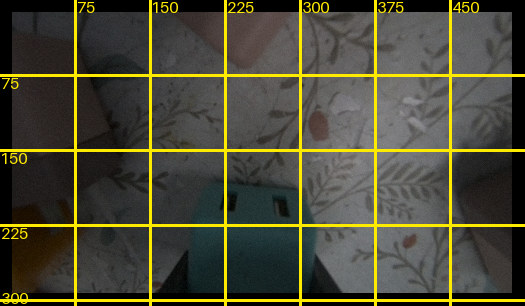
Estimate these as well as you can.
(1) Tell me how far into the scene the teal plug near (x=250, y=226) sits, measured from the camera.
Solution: 7.1 cm
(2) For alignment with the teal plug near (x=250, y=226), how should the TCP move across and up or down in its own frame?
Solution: right by 0.1 cm, up by 3.1 cm
